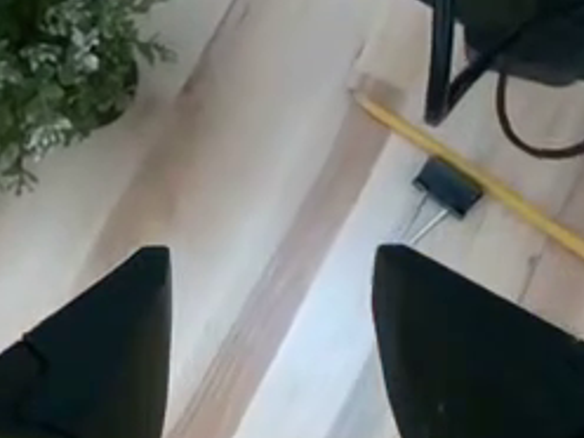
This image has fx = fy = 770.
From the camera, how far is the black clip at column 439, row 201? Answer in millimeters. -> 425 millimeters
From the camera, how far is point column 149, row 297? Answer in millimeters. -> 87 millimeters
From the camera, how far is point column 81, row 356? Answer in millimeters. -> 71 millimeters
